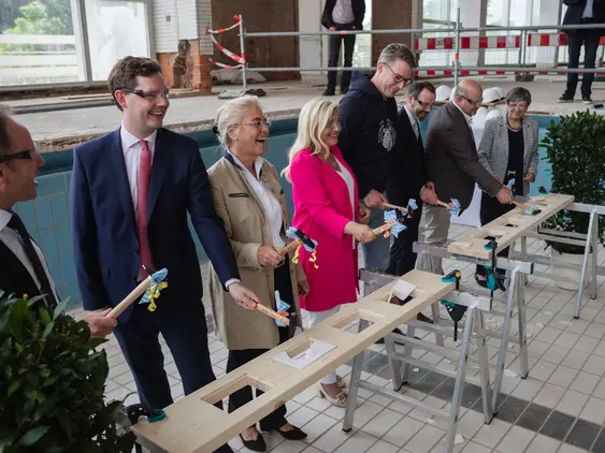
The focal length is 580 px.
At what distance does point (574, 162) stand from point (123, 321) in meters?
3.63

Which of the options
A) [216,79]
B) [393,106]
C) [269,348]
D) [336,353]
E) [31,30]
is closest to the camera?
[336,353]

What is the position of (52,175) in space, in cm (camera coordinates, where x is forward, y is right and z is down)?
(426, -180, -37)

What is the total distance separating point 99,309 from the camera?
2.28 m

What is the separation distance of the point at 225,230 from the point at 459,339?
2.05 meters

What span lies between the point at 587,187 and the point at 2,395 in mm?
4339

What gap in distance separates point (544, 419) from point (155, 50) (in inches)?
317

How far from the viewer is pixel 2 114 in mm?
1678

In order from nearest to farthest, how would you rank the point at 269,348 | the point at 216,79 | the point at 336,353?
1. the point at 336,353
2. the point at 269,348
3. the point at 216,79

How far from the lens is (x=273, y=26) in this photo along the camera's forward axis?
38.0 ft

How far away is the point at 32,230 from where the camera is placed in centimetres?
418

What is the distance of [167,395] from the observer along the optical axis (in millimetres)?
2464

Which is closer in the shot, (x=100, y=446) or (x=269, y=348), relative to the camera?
(x=100, y=446)

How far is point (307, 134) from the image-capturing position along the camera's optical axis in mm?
2854

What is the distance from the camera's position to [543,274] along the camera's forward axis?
419 centimetres

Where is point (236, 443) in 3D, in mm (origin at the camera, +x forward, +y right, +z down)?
(2806, -314, 1044)

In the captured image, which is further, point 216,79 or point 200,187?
point 216,79

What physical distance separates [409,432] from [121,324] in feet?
4.98

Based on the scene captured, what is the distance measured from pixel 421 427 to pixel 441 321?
665mm

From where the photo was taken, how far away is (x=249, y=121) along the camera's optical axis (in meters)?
2.46

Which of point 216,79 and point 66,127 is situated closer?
point 66,127

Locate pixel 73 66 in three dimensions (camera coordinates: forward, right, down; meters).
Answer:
(8.68, -3.36, -2.36)

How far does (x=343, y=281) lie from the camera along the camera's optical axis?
3004 millimetres
